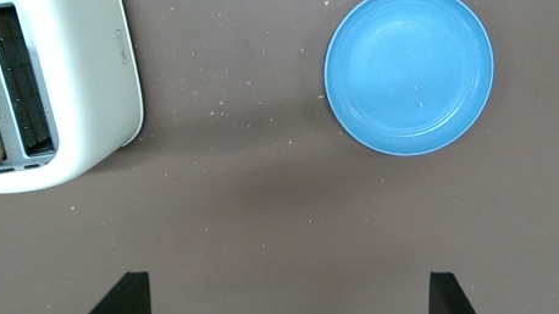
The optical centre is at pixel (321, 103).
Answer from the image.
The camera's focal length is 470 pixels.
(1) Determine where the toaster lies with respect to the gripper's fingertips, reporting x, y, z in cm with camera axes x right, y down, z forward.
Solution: (-22.1, -14.5, 21.7)
